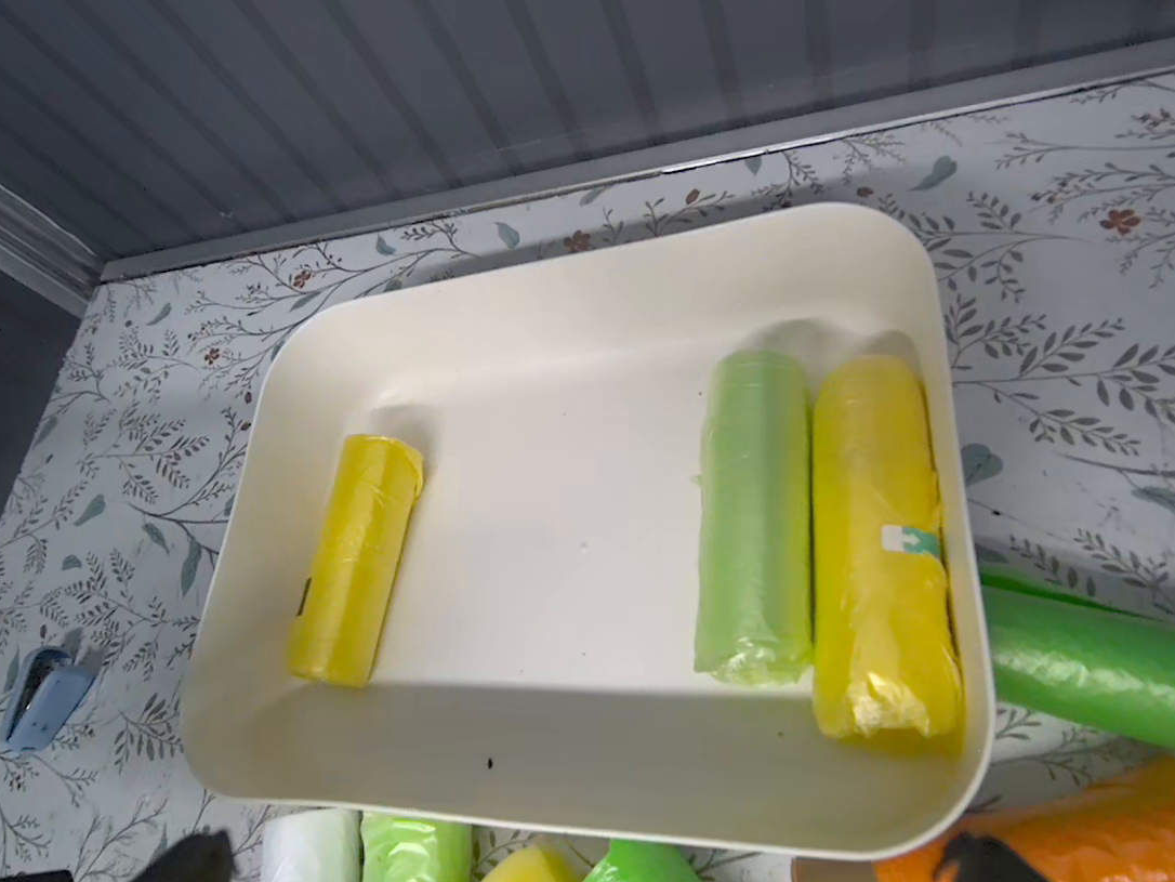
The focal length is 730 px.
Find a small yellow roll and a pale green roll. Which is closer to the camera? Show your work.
Small yellow roll: pixel (884, 631), depth ≈ 28.4 cm
Pale green roll: pixel (754, 437), depth ≈ 33.7 cm
Comparison: 28.4 < 33.7
Closer to the camera: small yellow roll
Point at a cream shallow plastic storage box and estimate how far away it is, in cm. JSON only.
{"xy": [538, 712], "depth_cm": 37.1}
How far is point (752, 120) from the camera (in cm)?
48.0
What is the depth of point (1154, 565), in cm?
30.5
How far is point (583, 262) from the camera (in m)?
0.376
